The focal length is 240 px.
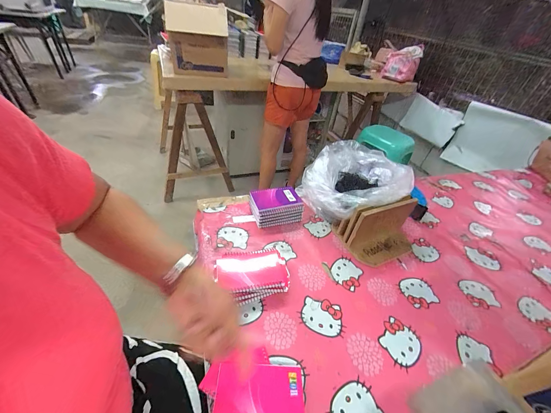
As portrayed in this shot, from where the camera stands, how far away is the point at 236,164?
2.009 meters

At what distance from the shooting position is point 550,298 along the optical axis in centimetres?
55.9

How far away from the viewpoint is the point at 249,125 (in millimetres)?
1775

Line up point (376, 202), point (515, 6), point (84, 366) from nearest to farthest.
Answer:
point (84, 366)
point (376, 202)
point (515, 6)

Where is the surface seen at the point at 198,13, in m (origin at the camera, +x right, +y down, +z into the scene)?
(-0.340, -0.856, 1.041)

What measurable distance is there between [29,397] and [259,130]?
1.768 m

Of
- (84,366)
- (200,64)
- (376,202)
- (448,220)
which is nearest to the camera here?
(84,366)

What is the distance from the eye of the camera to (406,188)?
1.869 ft

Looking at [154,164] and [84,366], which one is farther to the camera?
[154,164]

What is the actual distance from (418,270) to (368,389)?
0.322 m

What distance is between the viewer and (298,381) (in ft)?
1.235

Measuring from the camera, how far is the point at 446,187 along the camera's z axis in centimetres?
89.1

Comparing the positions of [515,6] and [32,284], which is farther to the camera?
[515,6]

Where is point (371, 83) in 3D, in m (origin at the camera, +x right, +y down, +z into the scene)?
(0.675, -0.859, 1.646)

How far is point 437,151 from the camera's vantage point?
169.5cm

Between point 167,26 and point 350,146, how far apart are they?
1.015 meters

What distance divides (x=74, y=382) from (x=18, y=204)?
156 millimetres

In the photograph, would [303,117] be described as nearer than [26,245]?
No

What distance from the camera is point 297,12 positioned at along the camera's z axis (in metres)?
0.937

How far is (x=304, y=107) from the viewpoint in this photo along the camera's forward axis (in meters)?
1.259

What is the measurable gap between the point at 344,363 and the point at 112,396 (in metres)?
0.348

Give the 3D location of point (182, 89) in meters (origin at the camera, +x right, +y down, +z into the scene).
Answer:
(-0.487, -0.613, 1.235)

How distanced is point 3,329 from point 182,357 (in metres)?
0.354
